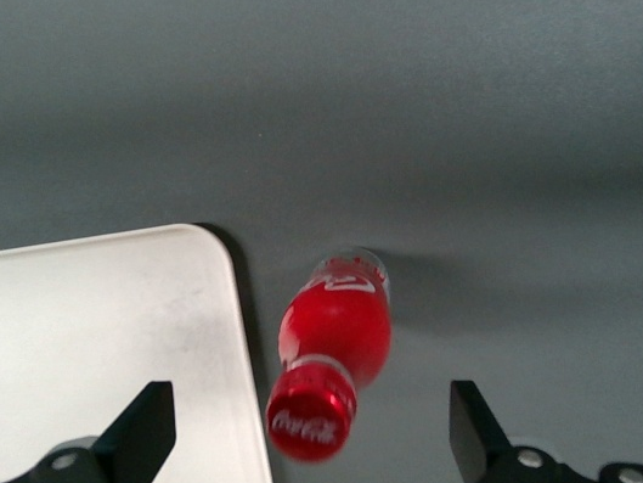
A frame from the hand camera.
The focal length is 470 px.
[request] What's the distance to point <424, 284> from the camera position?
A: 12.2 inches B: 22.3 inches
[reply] A
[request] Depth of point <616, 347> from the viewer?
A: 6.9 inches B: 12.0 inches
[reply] B
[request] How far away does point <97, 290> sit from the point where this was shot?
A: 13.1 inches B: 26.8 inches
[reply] A
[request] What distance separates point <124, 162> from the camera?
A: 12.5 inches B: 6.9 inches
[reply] A
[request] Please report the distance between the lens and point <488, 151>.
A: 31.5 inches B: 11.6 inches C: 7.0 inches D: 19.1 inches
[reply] B
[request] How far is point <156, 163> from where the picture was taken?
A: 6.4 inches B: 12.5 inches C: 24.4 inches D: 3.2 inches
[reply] B
